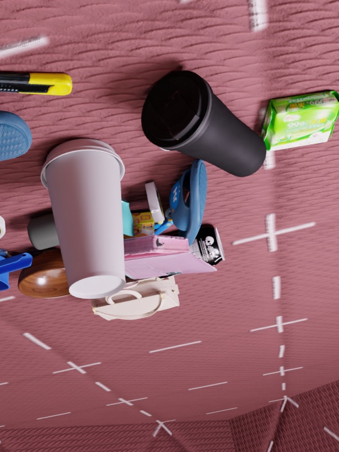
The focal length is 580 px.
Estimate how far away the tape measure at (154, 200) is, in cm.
101.1
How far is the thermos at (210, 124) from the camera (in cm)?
82.5
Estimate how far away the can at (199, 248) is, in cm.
118.5
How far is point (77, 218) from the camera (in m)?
0.80
